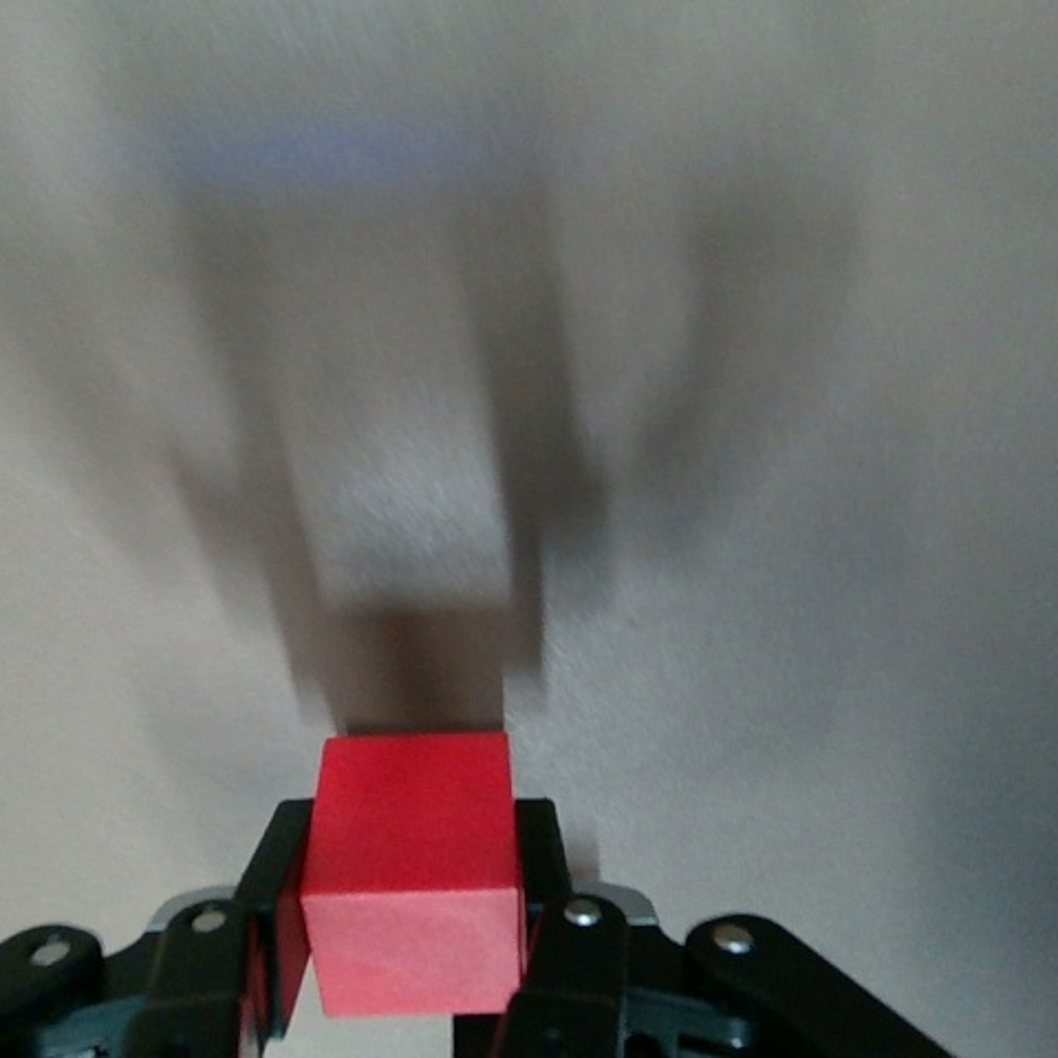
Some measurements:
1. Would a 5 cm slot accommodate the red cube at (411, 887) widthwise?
yes
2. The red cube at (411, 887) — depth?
13.5 cm
